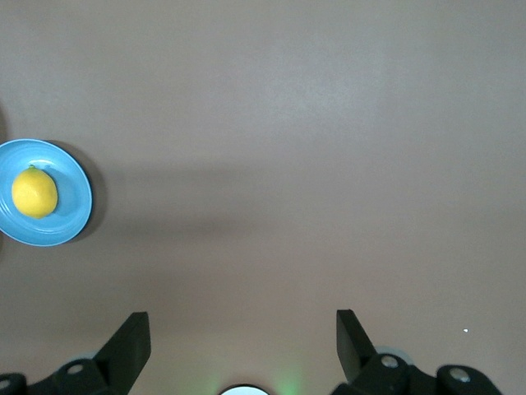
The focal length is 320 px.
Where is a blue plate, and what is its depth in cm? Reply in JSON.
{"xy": [57, 228], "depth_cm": 59.6}
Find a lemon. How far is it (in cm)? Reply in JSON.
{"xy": [34, 191], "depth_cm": 53.0}
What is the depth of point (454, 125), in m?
0.58
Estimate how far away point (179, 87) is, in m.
0.56
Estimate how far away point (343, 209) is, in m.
0.61
